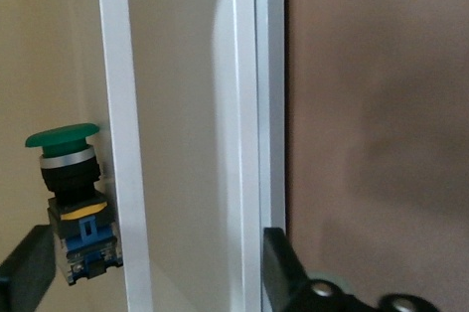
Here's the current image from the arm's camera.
**Looking at the gripper, is the green-capped button at (71, 192) off to its left or its right?**
Left

**Along the gripper's pointing direction, how far is the fingertip plane from the green-capped button at (71, 192)? Roughly is fine.**
38 mm

